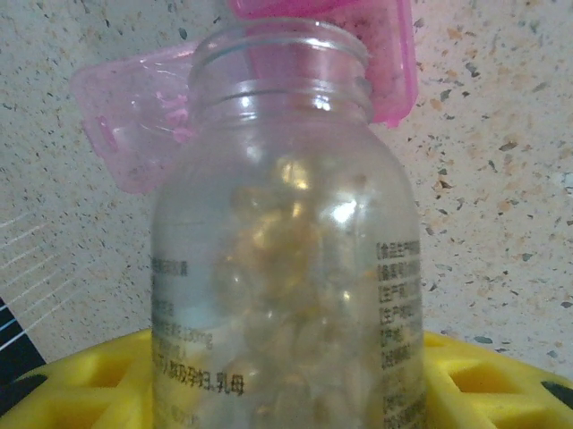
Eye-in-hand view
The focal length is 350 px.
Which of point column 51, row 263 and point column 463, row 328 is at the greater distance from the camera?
point column 51, row 263
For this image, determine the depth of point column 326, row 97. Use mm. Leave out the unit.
62
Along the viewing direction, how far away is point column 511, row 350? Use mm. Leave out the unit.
120
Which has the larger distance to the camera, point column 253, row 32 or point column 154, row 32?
point column 154, row 32
